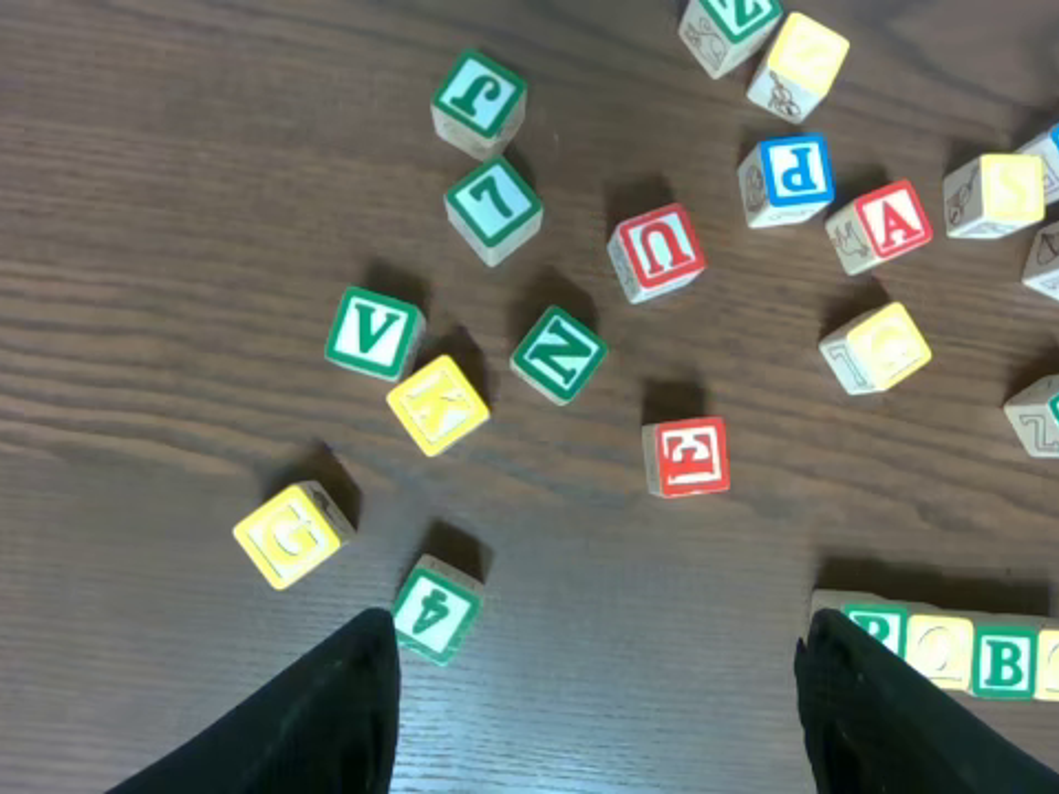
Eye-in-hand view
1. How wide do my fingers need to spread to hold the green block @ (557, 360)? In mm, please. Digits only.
30
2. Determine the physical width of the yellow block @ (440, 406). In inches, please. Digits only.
1.2
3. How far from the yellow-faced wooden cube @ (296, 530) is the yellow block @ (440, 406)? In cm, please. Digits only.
7.2
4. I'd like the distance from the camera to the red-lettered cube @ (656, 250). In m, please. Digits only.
0.299
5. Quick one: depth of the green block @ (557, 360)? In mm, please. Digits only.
291
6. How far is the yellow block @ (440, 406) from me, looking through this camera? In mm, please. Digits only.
284
